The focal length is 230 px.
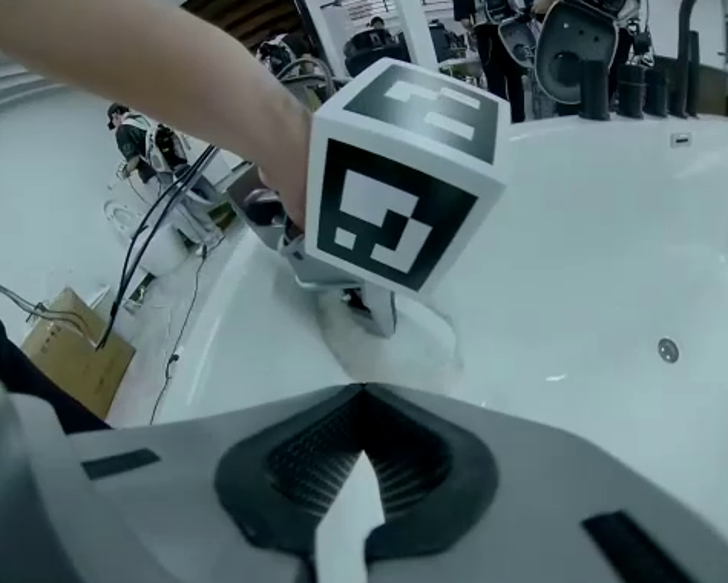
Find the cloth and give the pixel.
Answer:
(428, 333)

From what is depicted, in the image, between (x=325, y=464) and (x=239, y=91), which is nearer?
(x=325, y=464)

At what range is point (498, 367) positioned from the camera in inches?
16.03

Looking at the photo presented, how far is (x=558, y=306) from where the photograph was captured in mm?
319

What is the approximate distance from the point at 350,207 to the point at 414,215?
0.093 ft

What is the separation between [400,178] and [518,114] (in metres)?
2.727

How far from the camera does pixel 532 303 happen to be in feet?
1.030

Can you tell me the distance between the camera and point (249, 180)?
0.148m

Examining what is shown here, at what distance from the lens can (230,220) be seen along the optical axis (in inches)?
92.03

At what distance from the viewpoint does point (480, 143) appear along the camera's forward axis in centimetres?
7.4

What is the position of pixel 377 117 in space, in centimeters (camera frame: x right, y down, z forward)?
(0.5, -6.4, 7.2)

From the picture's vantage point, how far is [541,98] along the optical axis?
1.642 m

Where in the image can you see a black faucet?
(685, 22)

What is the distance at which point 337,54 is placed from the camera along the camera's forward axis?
6.042 feet

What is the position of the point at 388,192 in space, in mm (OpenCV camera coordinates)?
(10, -40, 88)

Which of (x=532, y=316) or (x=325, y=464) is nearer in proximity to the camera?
(x=325, y=464)

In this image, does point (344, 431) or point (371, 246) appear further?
point (371, 246)

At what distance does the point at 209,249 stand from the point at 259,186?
2.379m

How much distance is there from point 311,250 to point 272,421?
8.3 cm
